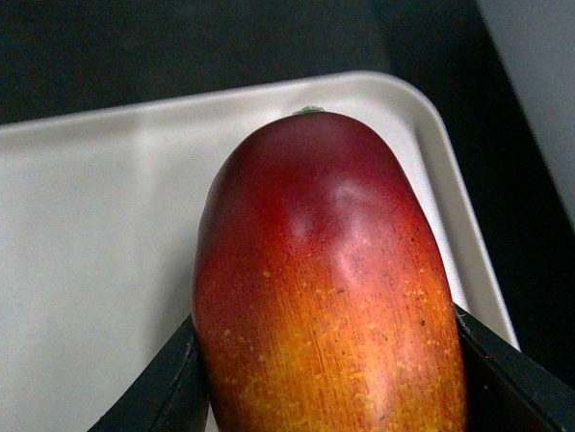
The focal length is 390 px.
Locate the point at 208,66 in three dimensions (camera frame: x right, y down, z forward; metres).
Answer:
(-0.038, -0.072, 0.187)

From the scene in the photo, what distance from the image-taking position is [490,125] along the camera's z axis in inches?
6.75

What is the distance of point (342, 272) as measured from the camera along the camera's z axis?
7.1 cm

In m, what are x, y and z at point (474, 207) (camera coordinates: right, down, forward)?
(0.078, -0.003, 0.161)

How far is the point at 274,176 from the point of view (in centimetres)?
8.3

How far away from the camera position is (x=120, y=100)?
0.594ft

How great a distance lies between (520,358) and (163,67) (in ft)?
0.602

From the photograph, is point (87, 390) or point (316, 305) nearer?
point (316, 305)

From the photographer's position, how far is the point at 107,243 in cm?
15.8

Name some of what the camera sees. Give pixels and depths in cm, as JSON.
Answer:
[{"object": "mango", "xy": [329, 303], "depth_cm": 7.0}]

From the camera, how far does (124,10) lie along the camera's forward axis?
0.658ft

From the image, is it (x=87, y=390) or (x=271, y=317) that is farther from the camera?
(x=87, y=390)

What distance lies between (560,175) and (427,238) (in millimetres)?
85

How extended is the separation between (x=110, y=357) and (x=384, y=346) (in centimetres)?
11.6

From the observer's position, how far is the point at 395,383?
6.7 cm

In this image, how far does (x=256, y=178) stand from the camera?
0.276 ft

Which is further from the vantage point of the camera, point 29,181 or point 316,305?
point 29,181

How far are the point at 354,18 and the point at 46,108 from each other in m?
0.154
